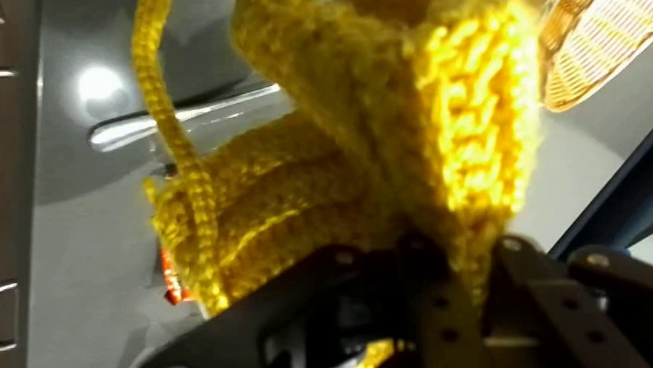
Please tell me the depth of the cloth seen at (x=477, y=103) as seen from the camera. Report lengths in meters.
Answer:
0.122 meters.
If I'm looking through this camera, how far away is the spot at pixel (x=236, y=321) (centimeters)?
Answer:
10.0 centimeters.
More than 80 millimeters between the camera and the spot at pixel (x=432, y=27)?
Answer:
Yes.
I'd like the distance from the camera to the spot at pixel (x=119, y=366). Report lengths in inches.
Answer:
19.9 inches.
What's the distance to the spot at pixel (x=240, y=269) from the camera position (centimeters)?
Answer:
16.8 centimeters.
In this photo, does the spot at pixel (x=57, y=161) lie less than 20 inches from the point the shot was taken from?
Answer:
Yes.
